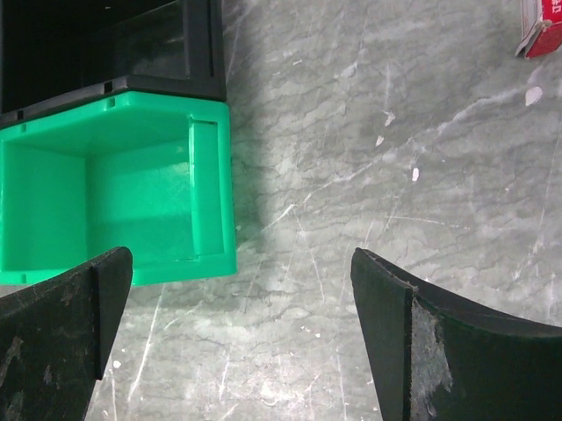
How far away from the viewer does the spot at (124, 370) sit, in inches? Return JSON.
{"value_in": 12.8}
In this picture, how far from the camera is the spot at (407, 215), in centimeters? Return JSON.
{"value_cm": 24.6}
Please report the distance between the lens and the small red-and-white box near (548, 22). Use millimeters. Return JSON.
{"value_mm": 191}
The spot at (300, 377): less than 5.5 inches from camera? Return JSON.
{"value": false}
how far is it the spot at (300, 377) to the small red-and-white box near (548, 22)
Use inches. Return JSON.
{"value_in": 9.8}
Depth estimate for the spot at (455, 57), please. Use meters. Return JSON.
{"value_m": 0.239}
